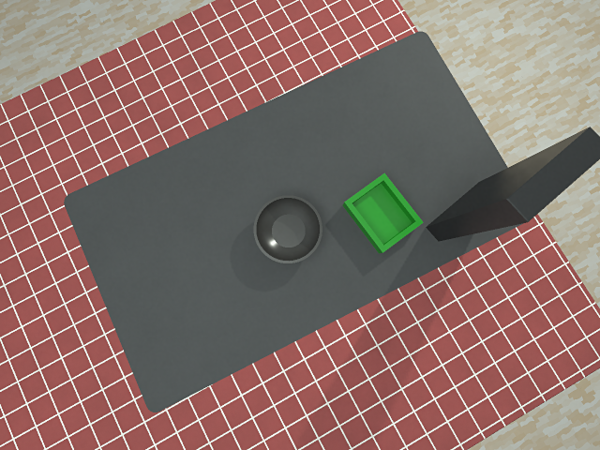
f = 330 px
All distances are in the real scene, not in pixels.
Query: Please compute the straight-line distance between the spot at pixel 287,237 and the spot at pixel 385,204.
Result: approx. 14 centimeters
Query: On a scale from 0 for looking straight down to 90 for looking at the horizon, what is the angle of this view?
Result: approx. 8 deg
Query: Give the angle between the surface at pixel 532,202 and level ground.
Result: approx. 0 deg
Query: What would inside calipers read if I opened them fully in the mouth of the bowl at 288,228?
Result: approx. 8 centimeters
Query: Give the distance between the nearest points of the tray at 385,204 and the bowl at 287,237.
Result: approx. 4 centimeters
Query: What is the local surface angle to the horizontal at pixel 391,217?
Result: approx. 0 deg
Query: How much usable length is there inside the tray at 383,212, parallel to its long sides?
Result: approx. 7 centimeters
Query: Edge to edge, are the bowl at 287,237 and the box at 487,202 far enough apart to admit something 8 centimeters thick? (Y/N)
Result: Y
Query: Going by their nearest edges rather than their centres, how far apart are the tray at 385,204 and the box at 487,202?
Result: approx. 1 centimeter
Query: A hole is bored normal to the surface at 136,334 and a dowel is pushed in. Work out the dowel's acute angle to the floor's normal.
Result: approx. 0 deg
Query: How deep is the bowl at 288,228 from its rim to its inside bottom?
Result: approx. 2 centimeters
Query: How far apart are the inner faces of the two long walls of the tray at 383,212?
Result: approx. 5 centimeters
